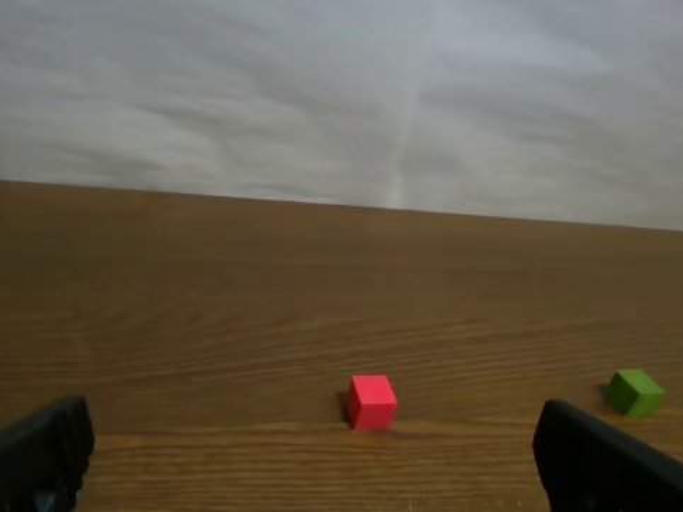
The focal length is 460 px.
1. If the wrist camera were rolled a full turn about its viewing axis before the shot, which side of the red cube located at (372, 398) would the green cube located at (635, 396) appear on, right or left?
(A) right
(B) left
A
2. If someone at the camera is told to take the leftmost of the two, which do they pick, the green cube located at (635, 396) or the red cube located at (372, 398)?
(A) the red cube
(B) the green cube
A
